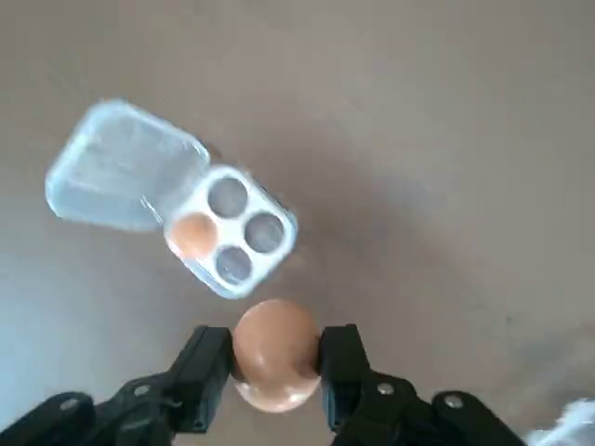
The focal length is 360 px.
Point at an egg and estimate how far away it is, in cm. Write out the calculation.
Pixel: (191, 237)
Edge pixels: (166, 236), (217, 236)
Size in pixels = 217 − 166 = 51 px
Physical size ≈ 4.4 cm
Depth = focal length × physical size ÷ size in pixels = 360 × 4.4 ÷ 51 = 31.1 cm
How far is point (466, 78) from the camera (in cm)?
30.6
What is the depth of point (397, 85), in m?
0.316
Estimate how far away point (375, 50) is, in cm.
31.3
